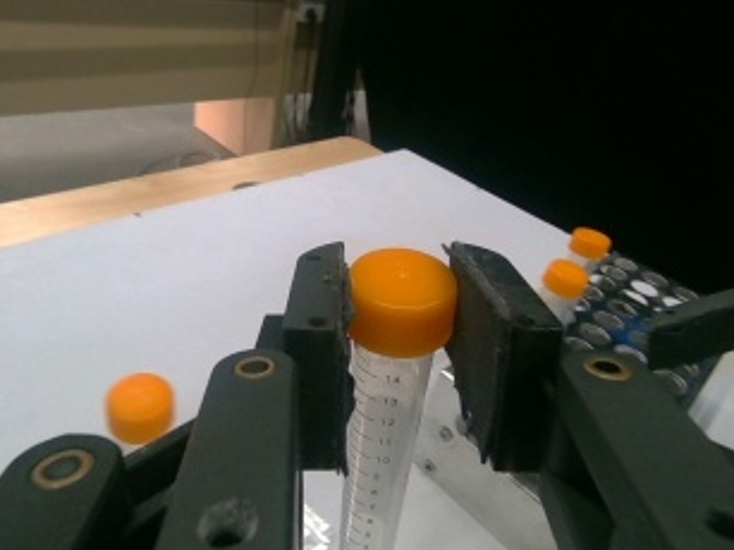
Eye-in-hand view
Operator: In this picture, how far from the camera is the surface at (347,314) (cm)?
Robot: 9.1 centimeters
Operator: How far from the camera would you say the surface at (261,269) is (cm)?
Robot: 43.5 centimeters
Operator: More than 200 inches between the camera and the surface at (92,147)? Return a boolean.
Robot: false
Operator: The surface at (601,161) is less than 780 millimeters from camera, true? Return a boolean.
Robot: false
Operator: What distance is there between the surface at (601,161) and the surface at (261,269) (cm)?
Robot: 93.1 centimeters
